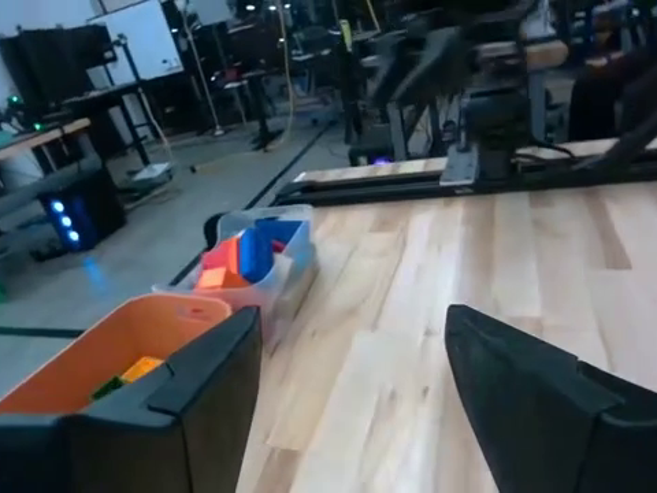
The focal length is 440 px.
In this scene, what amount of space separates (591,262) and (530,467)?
0.470m

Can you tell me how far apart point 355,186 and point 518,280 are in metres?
0.364

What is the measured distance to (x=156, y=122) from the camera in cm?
464.5

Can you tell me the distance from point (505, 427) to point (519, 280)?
0.430 metres

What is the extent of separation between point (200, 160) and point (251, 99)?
850 mm

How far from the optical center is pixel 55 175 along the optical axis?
331.5 centimetres

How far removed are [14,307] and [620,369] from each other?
319.2cm

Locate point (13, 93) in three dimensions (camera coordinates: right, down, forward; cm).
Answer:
(-262.3, -126.8, 355.6)

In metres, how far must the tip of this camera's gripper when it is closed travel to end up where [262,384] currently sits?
0.336

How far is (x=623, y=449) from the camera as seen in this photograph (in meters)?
0.054

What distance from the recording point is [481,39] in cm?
40.8

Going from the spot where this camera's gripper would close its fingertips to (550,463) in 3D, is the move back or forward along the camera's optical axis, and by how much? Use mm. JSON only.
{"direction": "back", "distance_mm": 41}

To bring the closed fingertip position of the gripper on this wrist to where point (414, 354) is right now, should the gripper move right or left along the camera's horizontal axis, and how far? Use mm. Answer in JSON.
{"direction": "right", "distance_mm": 72}

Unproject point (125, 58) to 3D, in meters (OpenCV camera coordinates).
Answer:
(-1.843, -1.703, 3.930)

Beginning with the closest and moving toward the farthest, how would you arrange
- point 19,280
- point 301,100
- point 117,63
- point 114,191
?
point 19,280 < point 114,191 < point 117,63 < point 301,100

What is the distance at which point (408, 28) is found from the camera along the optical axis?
1.440ft

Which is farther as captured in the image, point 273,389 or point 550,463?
point 273,389

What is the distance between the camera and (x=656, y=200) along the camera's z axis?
0.554 m

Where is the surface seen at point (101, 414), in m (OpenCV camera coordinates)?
(-0.030, 0.022, 0.057)

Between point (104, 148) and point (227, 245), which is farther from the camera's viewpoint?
point (104, 148)

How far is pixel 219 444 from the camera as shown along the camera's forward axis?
2.86 inches

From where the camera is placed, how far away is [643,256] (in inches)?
18.23

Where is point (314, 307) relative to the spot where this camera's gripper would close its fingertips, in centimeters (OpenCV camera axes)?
(-2.3, 5.1, 40.4)

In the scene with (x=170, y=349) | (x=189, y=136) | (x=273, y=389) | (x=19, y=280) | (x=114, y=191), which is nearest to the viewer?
(x=273, y=389)

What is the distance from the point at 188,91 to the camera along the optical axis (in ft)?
15.201

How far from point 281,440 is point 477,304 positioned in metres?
0.234

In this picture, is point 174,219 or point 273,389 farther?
point 174,219
